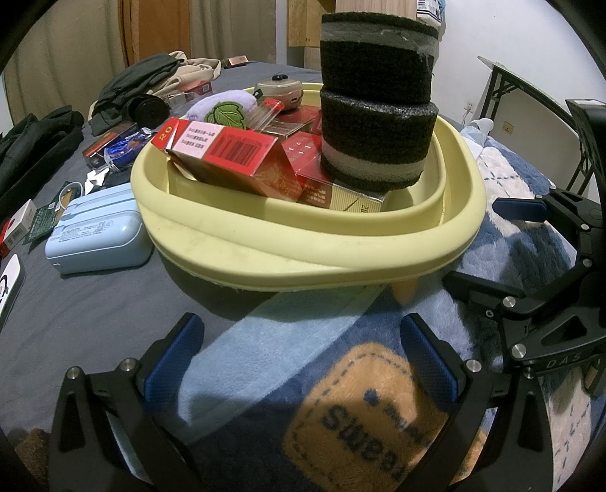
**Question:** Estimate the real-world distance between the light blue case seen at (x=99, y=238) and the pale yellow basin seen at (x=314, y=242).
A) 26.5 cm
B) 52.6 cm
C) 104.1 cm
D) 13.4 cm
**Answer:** D

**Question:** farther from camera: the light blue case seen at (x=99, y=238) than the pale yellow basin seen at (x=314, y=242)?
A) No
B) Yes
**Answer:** B

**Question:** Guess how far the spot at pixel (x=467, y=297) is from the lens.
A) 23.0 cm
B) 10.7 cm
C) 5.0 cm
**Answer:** B

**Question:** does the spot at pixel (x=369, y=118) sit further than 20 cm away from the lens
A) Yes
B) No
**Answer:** B

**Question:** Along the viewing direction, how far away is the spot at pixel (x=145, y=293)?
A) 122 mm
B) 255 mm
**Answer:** A

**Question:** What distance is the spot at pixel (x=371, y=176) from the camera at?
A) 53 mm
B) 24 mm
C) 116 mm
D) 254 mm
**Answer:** C

